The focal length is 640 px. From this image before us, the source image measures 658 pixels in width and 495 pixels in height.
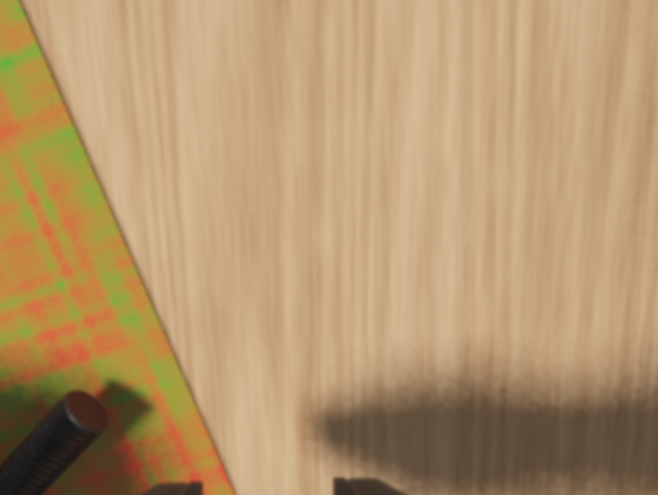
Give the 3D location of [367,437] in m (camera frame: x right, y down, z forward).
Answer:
(0.009, 0.046, 0.155)

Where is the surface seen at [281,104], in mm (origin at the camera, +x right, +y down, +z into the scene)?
(-10, -30, 136)

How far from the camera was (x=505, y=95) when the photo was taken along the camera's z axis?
0.137 meters

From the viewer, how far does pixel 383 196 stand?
141mm

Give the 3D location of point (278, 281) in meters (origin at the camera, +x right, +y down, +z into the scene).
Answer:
(-0.012, 0.008, 0.145)

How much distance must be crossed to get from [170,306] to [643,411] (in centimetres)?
11.3

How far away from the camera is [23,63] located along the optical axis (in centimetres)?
13.1

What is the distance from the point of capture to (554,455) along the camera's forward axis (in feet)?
0.518

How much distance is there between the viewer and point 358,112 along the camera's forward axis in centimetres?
13.7

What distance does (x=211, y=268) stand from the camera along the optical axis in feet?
0.472

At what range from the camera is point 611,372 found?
0.153 metres

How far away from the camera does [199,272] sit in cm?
14.4

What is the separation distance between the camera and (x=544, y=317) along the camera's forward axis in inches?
5.87
